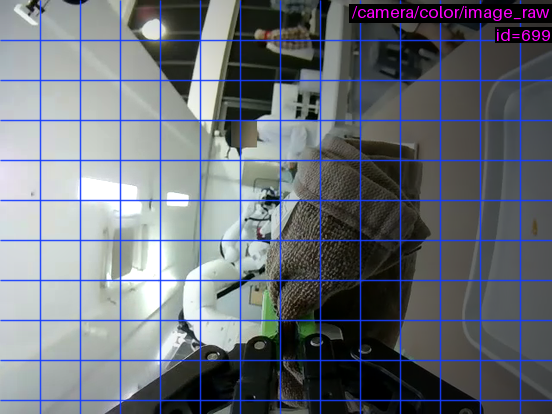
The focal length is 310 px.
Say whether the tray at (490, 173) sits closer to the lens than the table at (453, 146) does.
Yes
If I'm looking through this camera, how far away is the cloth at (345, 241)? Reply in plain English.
The distance between the lens and the cloth at (345, 241) is 0.11 m.
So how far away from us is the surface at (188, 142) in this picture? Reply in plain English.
The surface at (188, 142) has a depth from the camera of 4.99 m.
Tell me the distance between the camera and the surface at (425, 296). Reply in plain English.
The distance between the lens and the surface at (425, 296) is 0.54 m.
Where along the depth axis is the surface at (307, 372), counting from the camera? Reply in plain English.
The surface at (307, 372) lies at roughly 0.09 m from the camera.
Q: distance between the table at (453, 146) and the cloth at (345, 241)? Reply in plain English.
Going straight from the table at (453, 146) to the cloth at (345, 241) covers 0.50 m.
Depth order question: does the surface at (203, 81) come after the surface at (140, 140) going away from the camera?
Yes
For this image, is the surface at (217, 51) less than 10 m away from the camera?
Yes
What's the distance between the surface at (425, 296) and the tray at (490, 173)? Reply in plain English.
The Euclidean distance from the surface at (425, 296) to the tray at (490, 173) measures 0.28 m.
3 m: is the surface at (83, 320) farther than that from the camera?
No
